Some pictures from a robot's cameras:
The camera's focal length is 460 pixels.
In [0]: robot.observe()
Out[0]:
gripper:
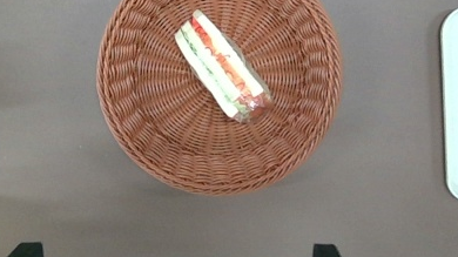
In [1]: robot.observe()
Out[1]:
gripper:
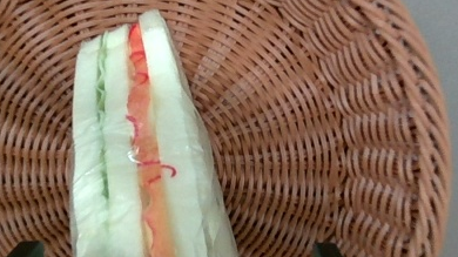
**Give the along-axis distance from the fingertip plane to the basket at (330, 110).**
0.096 meters.

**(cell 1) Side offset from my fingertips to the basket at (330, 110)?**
Right: 0.076 meters.

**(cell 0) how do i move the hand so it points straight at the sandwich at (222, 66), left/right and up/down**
Right: 0.021 meters, then up: 0.037 meters.

